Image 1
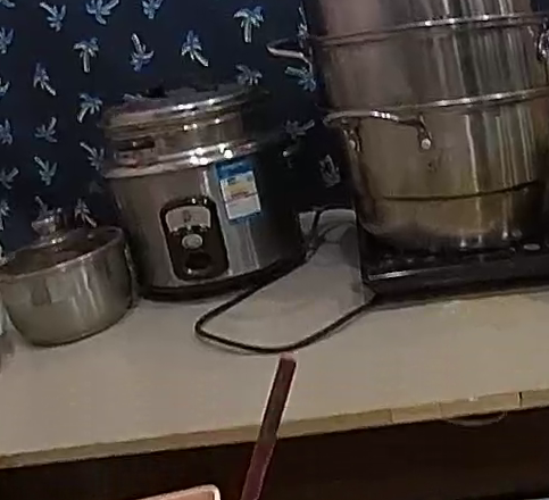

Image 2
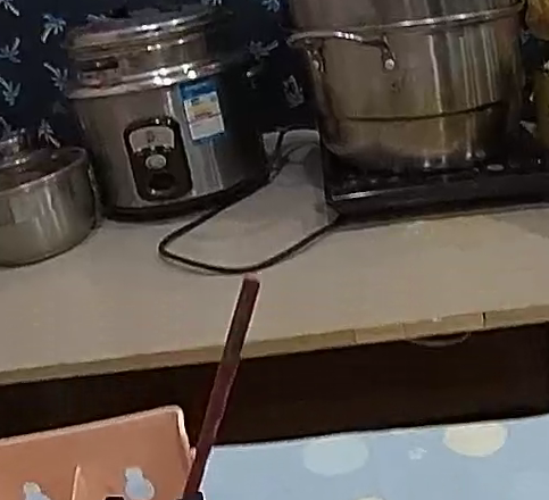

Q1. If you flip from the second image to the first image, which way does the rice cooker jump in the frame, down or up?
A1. down

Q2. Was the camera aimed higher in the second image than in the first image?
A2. no

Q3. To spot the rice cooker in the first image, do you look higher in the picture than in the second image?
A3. no

